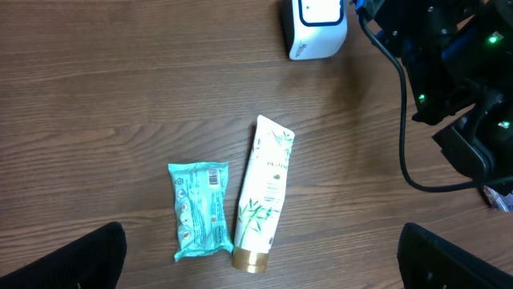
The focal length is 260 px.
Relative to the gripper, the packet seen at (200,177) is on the left.
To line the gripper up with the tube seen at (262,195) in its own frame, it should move 0.006 m to the right and 0.149 m down.
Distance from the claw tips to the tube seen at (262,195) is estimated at 0.269 m.
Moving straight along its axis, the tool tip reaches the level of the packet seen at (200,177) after 0.239 m.
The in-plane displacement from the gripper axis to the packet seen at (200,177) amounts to 0.081 m to the left and 0.131 m down.
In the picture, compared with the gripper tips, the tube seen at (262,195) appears higher.
